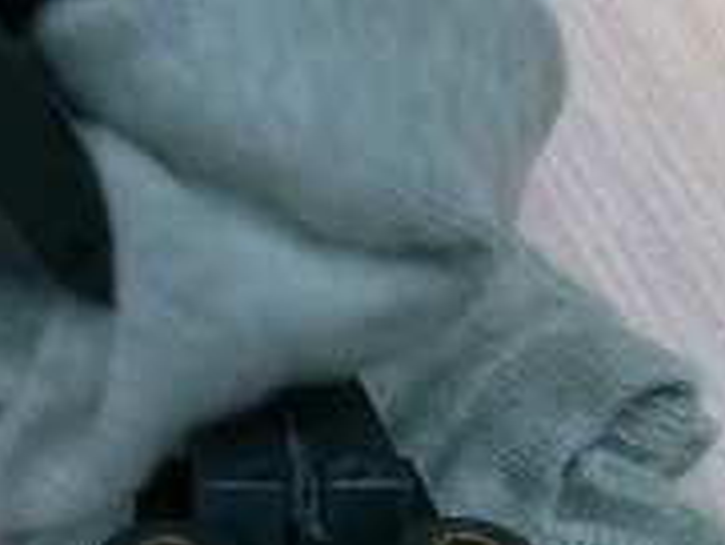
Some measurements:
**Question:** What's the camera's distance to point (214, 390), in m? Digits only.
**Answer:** 0.068

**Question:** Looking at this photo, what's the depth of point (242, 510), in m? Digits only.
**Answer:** 0.061

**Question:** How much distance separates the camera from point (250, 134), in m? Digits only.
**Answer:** 0.066

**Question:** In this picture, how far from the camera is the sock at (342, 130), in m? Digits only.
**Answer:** 0.067

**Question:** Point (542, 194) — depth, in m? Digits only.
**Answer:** 0.125

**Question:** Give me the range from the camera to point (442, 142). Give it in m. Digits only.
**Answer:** 0.070

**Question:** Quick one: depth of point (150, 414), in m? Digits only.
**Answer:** 0.068

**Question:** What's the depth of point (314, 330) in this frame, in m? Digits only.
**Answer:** 0.068

